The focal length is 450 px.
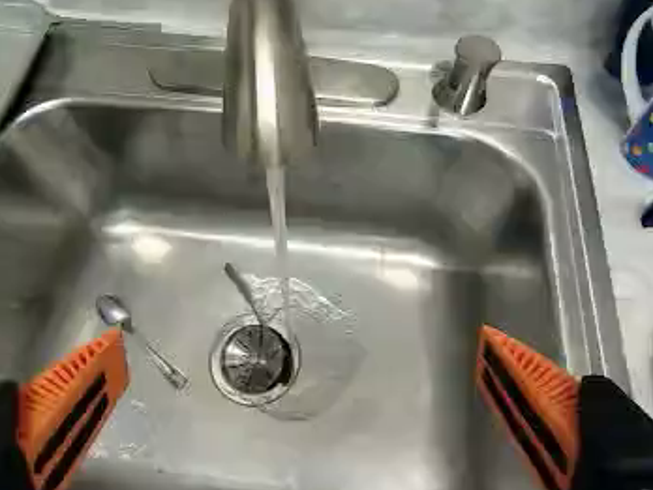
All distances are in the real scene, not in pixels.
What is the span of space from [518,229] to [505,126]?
106 mm

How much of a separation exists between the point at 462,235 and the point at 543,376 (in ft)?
1.367

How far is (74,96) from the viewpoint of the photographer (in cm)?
46.2

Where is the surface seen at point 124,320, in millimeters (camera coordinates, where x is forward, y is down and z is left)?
(571, 99, 263)

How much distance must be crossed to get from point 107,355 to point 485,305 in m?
0.439

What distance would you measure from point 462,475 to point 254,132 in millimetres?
449

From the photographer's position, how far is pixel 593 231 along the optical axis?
42.2cm

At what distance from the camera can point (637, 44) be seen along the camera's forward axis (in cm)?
41.0

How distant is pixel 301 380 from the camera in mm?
564

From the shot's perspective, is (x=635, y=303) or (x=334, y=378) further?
(x=334, y=378)

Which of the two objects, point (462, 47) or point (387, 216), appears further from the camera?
point (387, 216)

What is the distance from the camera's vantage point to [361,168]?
1.673ft

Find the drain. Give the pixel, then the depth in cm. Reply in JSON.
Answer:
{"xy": [254, 359], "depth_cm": 57.2}

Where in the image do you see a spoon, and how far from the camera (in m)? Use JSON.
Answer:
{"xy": [113, 310], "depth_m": 0.567}

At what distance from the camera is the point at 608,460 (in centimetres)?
11.6

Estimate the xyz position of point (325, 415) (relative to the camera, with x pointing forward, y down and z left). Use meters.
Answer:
(0.548, 0.208, 0.001)

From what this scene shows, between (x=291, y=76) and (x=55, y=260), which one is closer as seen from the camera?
(x=291, y=76)

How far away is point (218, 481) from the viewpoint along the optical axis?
1.670 feet

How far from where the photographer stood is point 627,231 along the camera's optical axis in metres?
0.427

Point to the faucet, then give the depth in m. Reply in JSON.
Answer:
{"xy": [265, 61], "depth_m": 0.218}
